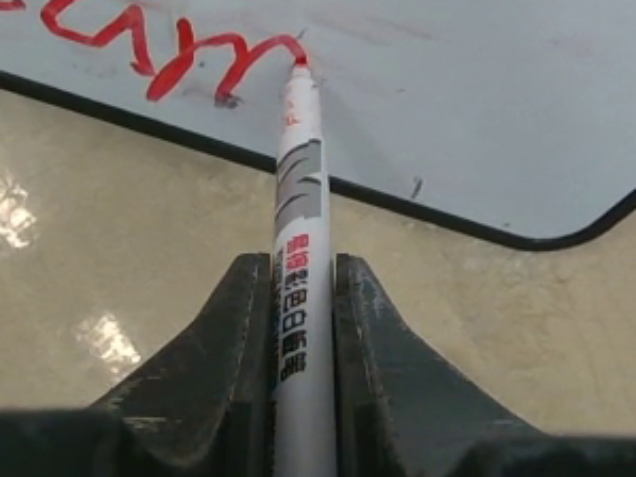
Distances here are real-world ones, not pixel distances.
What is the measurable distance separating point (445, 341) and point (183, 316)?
7.8 centimetres

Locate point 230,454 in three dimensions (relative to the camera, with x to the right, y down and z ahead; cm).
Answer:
(-0.8, 1.8, 7.3)

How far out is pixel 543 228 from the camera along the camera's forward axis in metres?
0.245

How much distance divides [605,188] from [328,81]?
3.40 inches

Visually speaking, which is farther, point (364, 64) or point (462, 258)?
point (462, 258)

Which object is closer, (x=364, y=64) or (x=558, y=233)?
(x=364, y=64)

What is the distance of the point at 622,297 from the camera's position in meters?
0.263

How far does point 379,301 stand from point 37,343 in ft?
0.474

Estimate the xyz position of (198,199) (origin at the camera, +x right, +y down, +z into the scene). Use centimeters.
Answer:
(-3.3, -1.1, 23.3)

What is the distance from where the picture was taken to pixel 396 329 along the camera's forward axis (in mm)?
109

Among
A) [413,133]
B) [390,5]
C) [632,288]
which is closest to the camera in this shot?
[390,5]

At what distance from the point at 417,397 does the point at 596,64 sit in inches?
5.13

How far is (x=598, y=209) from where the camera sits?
0.237 metres

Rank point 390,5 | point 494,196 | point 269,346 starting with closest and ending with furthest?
point 269,346 < point 390,5 < point 494,196

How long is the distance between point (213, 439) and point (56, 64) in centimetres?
14.3

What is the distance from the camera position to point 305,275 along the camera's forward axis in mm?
134

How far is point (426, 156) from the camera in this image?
0.715 feet

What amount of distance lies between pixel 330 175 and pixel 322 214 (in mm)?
80

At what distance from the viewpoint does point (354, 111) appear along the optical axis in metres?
0.204

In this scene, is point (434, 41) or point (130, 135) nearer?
point (434, 41)

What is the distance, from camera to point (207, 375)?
0.301 feet

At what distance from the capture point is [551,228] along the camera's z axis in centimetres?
24.5

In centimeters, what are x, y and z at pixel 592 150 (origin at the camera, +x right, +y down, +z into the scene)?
(7.1, -2.3, 21.5)
